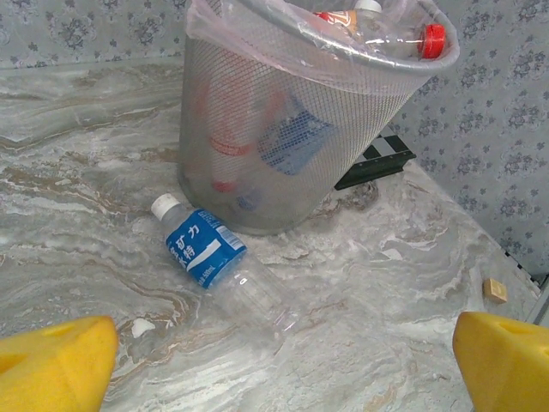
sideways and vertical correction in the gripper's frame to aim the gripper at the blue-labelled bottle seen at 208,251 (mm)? 77 mm left and 121 mm down
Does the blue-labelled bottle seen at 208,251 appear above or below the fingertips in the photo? above
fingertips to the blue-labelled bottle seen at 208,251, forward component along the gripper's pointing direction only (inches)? 8.9 in
